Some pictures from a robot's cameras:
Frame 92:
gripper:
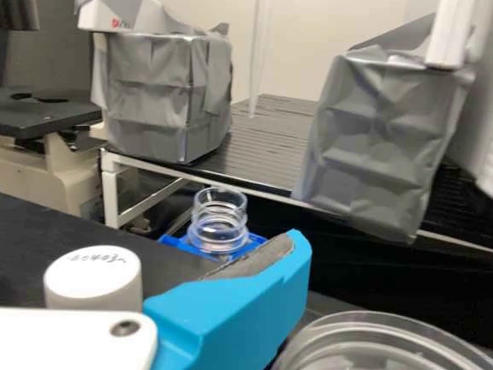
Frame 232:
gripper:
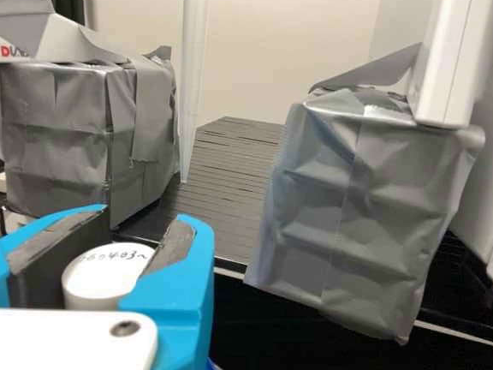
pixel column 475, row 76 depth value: 14.9 centimeters
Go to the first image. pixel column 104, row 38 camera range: 34.1 centimeters
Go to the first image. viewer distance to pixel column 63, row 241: 22.7 centimeters
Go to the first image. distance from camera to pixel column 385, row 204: 26.5 centimeters
